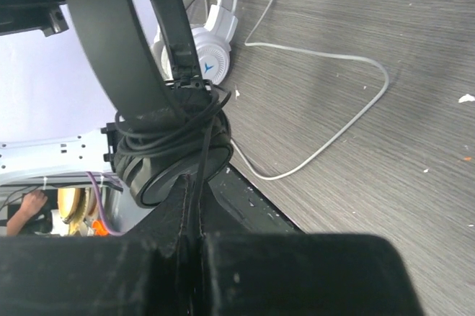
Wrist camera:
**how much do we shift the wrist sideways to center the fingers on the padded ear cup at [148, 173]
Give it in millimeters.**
24 millimeters left

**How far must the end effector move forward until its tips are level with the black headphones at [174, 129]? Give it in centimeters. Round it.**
3 centimeters

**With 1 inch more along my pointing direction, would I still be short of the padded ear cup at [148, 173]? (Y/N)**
N

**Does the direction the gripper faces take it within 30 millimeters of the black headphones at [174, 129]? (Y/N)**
Y

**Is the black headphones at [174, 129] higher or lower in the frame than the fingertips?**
higher

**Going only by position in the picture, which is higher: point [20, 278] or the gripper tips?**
the gripper tips

